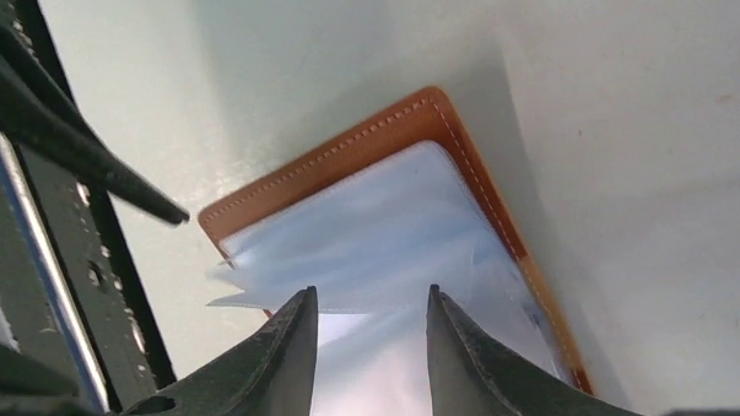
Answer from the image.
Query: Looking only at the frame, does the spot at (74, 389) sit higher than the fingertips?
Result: no
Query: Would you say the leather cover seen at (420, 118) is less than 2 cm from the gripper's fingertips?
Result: no
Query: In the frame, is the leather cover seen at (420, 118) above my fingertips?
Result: yes
